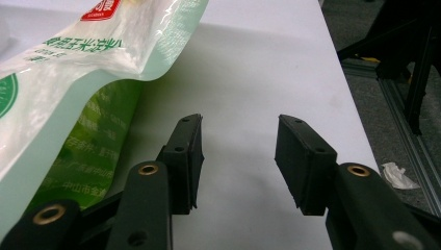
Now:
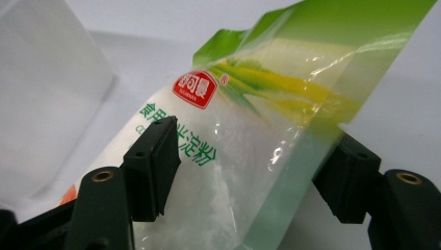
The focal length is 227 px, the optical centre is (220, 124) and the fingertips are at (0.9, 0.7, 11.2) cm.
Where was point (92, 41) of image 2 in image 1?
out of view
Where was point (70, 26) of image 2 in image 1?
out of view
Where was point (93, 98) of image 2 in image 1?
out of view
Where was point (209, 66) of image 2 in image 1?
out of view
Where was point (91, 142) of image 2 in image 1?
out of view
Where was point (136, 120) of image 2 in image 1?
[37, 47]
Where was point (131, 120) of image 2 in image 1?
[31, 48]
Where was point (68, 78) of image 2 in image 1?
out of view
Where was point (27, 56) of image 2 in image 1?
out of view
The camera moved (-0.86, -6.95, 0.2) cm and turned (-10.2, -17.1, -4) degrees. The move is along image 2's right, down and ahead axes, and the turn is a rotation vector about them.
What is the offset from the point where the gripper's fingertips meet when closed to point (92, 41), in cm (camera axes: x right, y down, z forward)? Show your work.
Match in image 1: out of view, so can't triangulate
Estimated depth ≈ 17.1 cm
Right of the camera ≈ -9.7 cm
Down from the camera ≈ -6.4 cm
From the fingertips = (right, down, depth) − fingertips = (-9.7, -6.4, 17.1) − (0.9, 0.7, 11.2) = (-10.6, -7.1, 5.9) cm
Between the fingers? no
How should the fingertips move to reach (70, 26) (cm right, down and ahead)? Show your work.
Match in image 1: out of view, so can't triangulate
Estimated depth ≈ 15.0 cm
Right of the camera ≈ -10.0 cm
Down from the camera ≈ -6.6 cm
From the fingertips = (right, down, depth) − fingertips = (-10.0, -6.6, 15.0) − (0.9, 0.7, 11.2) = (-10.9, -7.3, 3.8) cm
Between the fingers? no
